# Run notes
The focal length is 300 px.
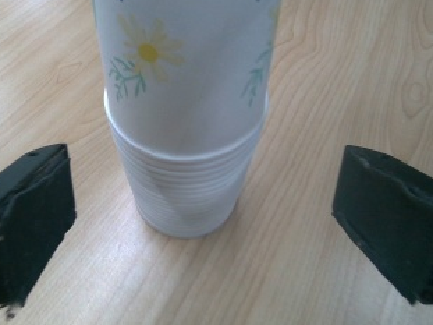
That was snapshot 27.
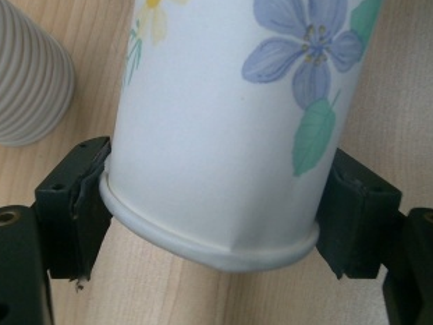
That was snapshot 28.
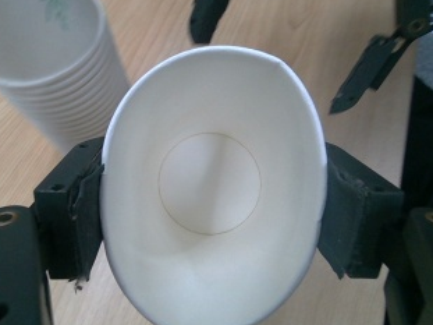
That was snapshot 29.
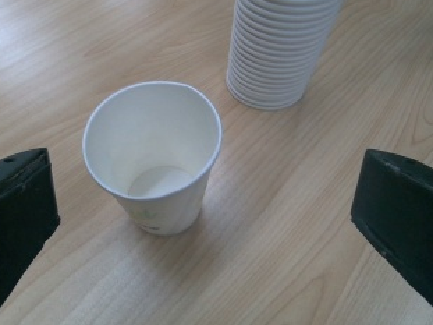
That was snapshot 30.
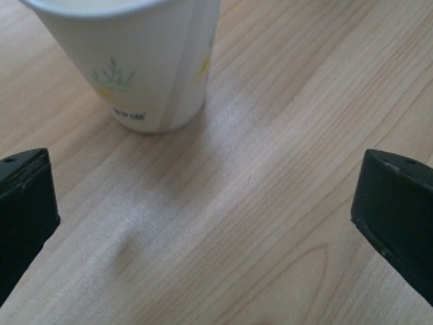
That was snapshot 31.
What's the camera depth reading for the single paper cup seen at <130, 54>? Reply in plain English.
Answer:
8.5 cm or so.
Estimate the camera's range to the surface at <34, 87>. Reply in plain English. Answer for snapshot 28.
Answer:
I'd say 14.0 cm.
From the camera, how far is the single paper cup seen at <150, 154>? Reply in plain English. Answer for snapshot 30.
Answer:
Somewhere near 21.6 cm.
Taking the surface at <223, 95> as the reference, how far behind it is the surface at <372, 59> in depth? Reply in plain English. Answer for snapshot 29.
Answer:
It's 3.4 cm farther away.
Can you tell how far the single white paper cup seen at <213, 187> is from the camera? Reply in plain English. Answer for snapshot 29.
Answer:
12.1 cm from the camera.
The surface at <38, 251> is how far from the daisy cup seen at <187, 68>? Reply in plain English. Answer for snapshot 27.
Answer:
They're about 6.3 cm apart.
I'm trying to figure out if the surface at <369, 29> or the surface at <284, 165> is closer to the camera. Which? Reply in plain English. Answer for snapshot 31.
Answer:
It looks like the surface at <284, 165> is nearer.
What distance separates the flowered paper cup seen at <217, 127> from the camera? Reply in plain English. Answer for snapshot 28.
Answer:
Around 4.5 cm.
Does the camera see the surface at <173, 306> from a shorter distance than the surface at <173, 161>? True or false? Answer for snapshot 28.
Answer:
false
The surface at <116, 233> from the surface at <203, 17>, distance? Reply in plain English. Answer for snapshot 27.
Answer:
Looks like 15.6 cm.
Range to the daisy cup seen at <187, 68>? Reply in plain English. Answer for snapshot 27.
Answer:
Close to 8.7 cm.
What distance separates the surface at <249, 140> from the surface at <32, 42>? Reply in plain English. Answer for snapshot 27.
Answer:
Roughly 27.0 cm in a straight line.
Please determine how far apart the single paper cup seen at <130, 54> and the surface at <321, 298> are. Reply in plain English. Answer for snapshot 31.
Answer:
Looks like 11.2 cm.
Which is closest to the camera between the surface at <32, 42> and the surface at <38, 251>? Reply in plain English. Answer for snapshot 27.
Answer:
The surface at <38, 251>, by the look of it.
